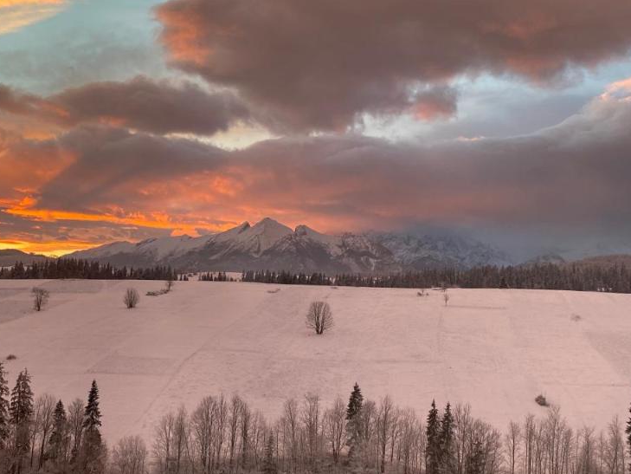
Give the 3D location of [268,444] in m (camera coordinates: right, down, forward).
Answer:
(-6.28, 26.94, 73.79)

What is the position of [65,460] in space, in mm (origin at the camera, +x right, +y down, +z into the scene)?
(-30650, 27318, 67603)

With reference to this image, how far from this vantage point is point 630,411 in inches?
2833

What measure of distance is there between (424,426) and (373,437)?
7455mm

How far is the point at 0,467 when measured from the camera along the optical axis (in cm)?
6403

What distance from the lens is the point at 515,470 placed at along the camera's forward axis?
79074 millimetres

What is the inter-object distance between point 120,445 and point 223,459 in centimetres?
1420

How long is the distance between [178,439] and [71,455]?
13122 millimetres

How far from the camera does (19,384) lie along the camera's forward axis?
70878mm

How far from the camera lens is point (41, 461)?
68.9 m

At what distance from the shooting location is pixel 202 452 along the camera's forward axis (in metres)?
72.3

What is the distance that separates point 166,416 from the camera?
7750 centimetres

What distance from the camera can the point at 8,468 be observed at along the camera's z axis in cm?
6380

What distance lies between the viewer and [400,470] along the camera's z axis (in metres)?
75.2

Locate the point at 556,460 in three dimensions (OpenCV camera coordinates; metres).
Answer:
(29.79, 28.05, 74.40)

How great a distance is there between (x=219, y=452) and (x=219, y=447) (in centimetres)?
77

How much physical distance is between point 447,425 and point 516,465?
14462 millimetres

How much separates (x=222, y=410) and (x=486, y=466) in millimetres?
34157
